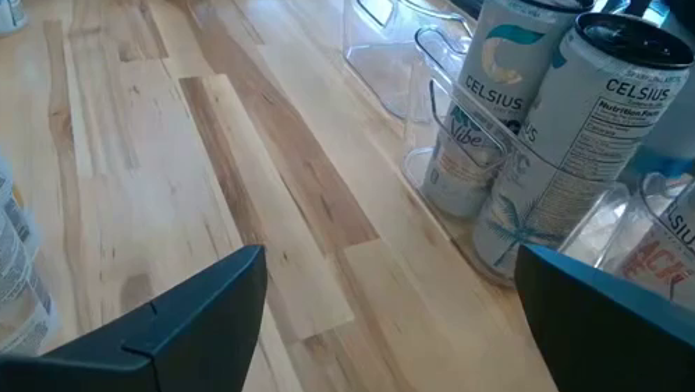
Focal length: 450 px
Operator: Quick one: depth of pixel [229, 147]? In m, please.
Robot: 0.356
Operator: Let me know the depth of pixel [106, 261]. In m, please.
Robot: 0.268
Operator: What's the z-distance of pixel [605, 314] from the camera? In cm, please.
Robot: 7.4
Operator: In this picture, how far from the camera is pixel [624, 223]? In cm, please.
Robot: 23.8
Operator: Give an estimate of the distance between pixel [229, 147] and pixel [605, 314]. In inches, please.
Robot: 12.5
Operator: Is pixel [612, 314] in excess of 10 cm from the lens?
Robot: No.
